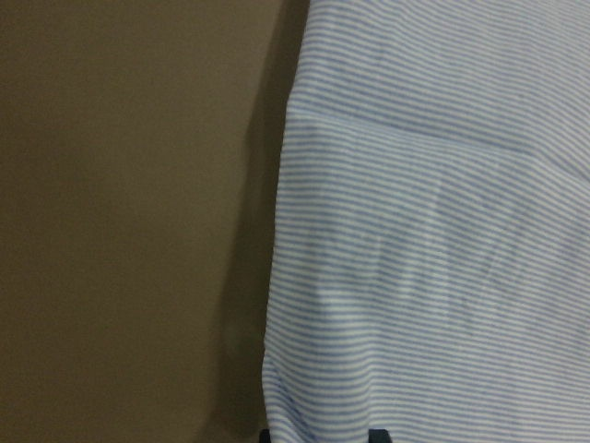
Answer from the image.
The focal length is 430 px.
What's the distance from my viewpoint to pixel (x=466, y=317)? Somewhere near 17.9 cm.
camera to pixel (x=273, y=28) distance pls It's 15.6 cm away.
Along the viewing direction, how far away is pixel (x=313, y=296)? Somewhere near 14.9 cm.
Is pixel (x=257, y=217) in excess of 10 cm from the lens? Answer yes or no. yes
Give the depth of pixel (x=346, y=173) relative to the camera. Pixel (x=346, y=173) sits about 15.4 cm away.
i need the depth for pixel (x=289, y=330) Around 15.0 cm.
